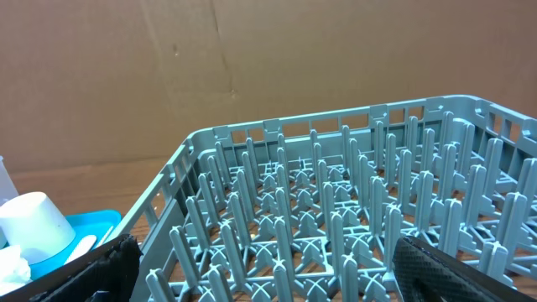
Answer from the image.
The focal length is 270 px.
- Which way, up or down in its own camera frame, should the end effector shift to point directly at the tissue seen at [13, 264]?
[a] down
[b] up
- a
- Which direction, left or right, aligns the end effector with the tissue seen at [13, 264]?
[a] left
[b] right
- a
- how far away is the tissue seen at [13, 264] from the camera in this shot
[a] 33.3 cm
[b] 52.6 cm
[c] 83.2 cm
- a
